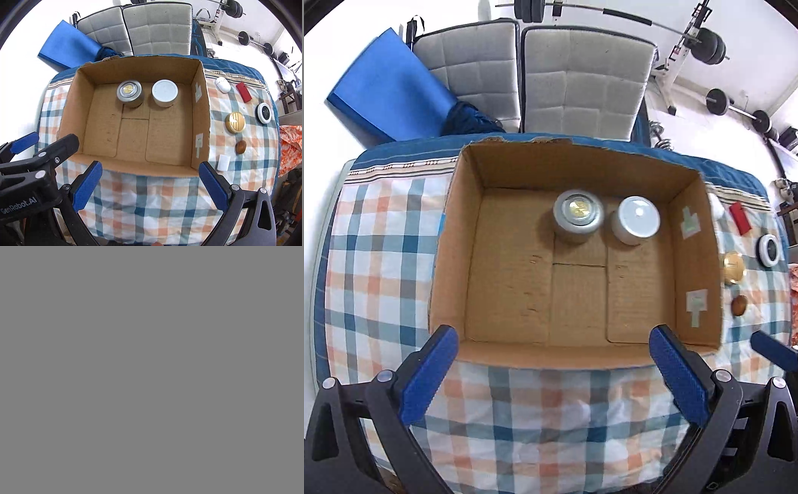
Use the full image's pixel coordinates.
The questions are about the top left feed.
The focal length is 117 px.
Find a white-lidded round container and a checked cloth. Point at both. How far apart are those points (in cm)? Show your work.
White-lidded round container: at (165, 91), depth ≈ 27.8 cm
Checked cloth: at (143, 200), depth ≈ 27.4 cm
Difference in the image plane ≈ 29.5 cm
Depth difference = 27.8 - 27.4 = 0.4 cm
Distance = sqrt(difference in the image plane^2 + depth difference^2) = sqrt(29.5^2 + 0.4^2) = 29.5 cm
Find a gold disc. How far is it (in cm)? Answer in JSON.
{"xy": [235, 122], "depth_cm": 26.3}
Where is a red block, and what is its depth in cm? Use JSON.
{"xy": [243, 92], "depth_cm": 28.4}
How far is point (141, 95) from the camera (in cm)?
29.0
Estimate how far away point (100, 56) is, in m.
0.676
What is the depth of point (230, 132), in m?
0.282
